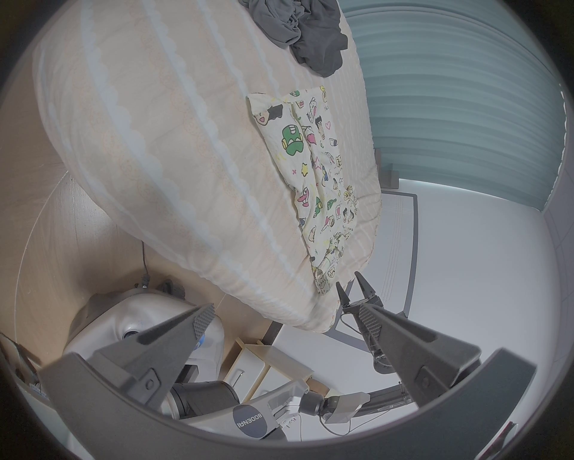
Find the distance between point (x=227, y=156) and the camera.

6.7 inches

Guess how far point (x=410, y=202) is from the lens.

49.4 inches

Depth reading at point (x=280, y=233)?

11.3 inches

